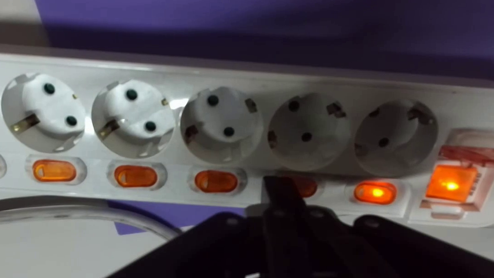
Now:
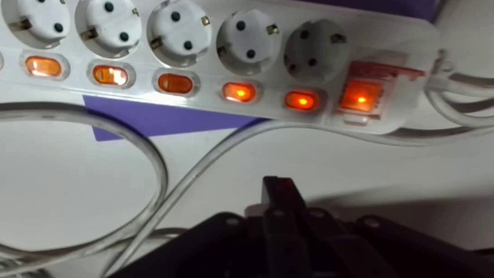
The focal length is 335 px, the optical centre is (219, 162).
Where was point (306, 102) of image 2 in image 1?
[381, 194]
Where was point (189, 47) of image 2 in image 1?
[230, 133]
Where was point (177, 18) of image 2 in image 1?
[215, 102]
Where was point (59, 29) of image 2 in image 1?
[72, 122]
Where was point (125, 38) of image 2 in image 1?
[152, 127]
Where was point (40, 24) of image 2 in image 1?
[50, 118]
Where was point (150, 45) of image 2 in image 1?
[185, 139]
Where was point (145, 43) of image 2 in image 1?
[179, 138]
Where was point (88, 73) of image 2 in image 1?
[108, 175]
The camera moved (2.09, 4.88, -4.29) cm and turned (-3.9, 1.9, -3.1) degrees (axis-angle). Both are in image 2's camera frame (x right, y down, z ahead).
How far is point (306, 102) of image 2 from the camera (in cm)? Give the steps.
In image 1: (381, 194)
Lens distortion: small
Corrected for the turn = (381, 194) rotated by (3.9, -1.9, 3.1) degrees = (365, 179)
Parallax in y = 179 - 102 = 77 px
Pixels from centre = 179 - 162 = 17 px
Depth = (focal length * move down - pixels from centre * move ahead) / parallax = (335 * 4.88 - 17 * (-4.29)) / 77 = (1634.8 - (-72.93)) / 77 = 1707.73 / 77 = 22.2 cm
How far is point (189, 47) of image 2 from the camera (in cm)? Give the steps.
In image 1: (230, 133)
Lens distortion: small
Corrected for the turn = (230, 133) rotated by (3.9, -1.9, 3.1) degrees = (221, 110)
Parallax in y = 110 - 47 = 63 px
Pixels from centre = 110 - 162 = -52 px
Depth = (focal length * move down - pixels from centre * move ahead) / parallax = (335 * 4.88 - (-52) * (-4.29)) / 63 = (1634.8 - 223.08) / 63 = 1411.72 / 63 = 22.4 cm
